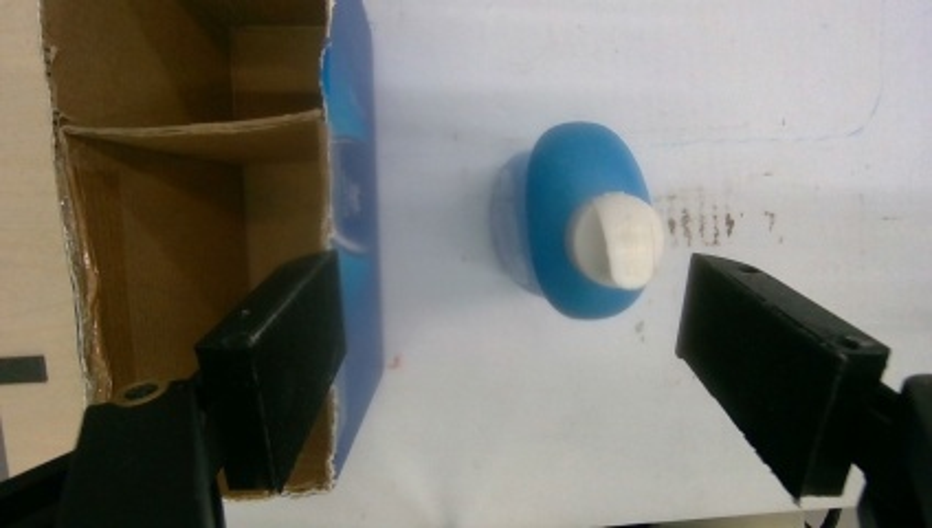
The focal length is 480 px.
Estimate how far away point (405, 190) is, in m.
0.347
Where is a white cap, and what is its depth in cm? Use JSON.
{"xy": [616, 227], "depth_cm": 16.0}
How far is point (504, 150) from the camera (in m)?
0.348
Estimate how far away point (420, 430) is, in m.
0.366
